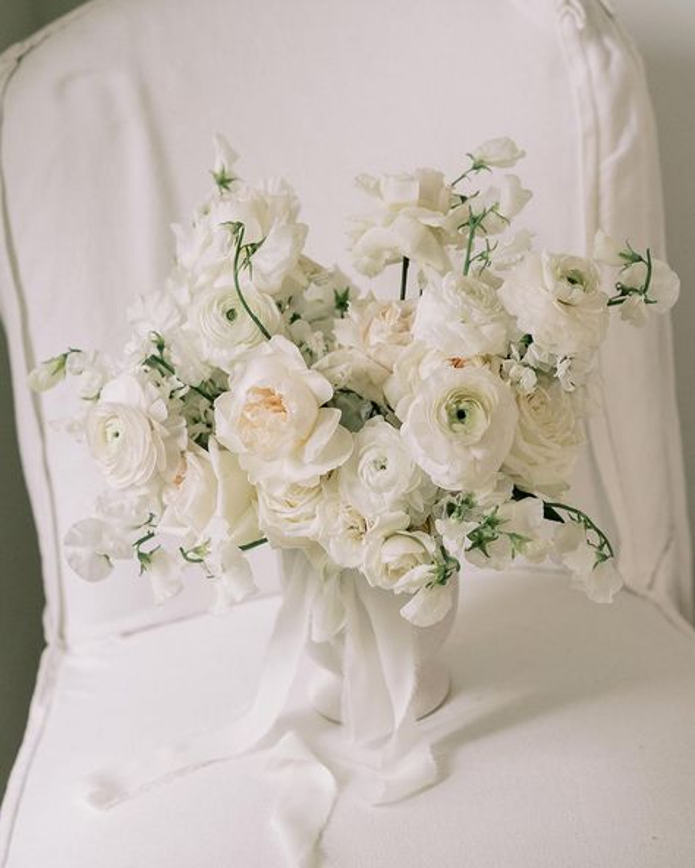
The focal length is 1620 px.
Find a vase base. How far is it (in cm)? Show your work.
Position in the image: (421, 701)
Opposite edges: (310, 697), (450, 686)
Size in the image = sqrt((450 - 310)^2 + (697 - 686)^2) = 140 px
Real size ≈ 9.6 cm
Depth = focal length * real size / size in the image = 1620 * 9.6 / 140 = 111.1 cm
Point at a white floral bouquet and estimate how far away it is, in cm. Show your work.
Position in the image: (357, 393)
Opposite edges: (93, 455), (673, 301)
Size in the image = sqrt((673 - 93)^2 + (455 - 301)^2) = 600 px
Real size ≈ 35.4 cm
Depth = focal length * real size / size in the image = 1620 * 35.4 / 600 = 95.6 cm
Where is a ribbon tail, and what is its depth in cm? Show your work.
Position in the image: (242, 726)
Opposite edges: (104, 808), (313, 582)
Size in the image = sqrt((313 - 104)^2 + (808 - 582)^2) = 308 px
Real size ≈ 20.1 cm
Depth = focal length * real size / size in the image = 1620 * 20.1 / 308 = 105.7 cm
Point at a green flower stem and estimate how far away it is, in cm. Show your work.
Position in the image: (239, 288)
Opposite edges: (238, 230), (266, 339)
Size in the image = sqrt((266 - 238)^2 + (339 - 230)^2) = 113 px
Real size ≈ 6.6 cm
Depth = focal length * real size / size in the image = 1620 * 6.6 / 113 = 94.6 cm
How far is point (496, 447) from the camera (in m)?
0.898
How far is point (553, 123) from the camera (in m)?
1.255
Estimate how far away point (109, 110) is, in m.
1.295
